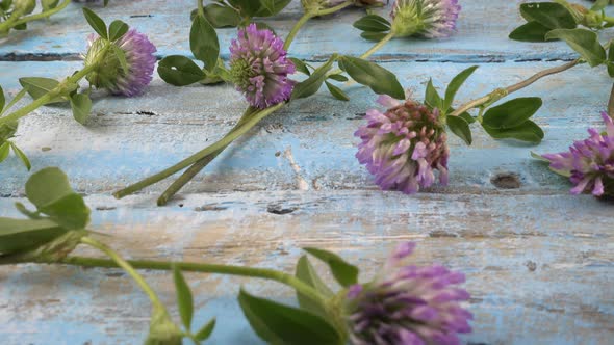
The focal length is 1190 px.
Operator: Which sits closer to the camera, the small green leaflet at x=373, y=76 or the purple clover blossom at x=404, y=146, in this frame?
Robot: purple clover blossom
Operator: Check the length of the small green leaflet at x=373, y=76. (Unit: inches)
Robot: 0.8
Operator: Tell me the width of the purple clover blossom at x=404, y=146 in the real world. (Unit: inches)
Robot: 0.9
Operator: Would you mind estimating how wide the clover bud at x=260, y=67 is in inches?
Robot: 0.9
